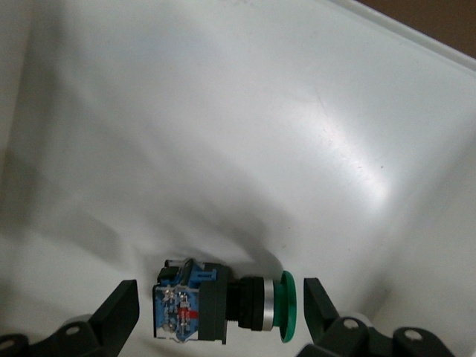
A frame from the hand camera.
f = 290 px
### The gripper tips — how far from the button at pixel (224, 309)?
That's about 1.4 cm.

